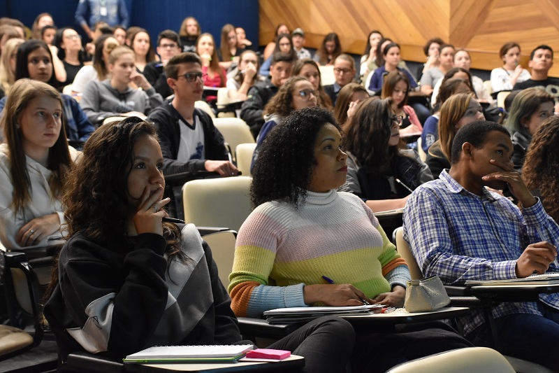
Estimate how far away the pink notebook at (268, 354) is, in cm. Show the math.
Edges: (246, 353), (290, 355)
Physical span ≈ 8.8 cm
Span in pixels = √((290 - 246)² + (355 - 353)²) = 44 px
Focal length ≈ 720 px
Distance = focal length · physical span / span in pixels = 720 · 8.8 / 44 = 144.0 cm
